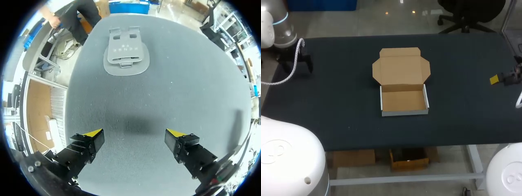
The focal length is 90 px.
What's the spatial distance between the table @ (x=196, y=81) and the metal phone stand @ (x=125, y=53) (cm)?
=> Roughly 15.1cm
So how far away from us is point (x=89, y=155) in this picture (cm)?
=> Roughly 6.2cm
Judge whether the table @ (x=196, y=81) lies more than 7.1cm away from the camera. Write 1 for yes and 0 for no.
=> 1
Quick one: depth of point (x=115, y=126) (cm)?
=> Roughly 13.3cm
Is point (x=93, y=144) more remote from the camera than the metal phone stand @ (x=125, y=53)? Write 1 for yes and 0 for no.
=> 0
